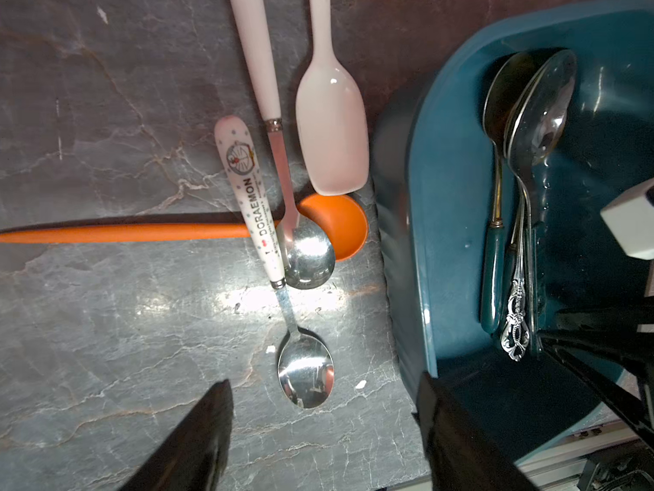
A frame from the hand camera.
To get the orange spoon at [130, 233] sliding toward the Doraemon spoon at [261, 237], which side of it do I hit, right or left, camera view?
left
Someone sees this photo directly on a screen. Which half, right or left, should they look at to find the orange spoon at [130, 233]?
left
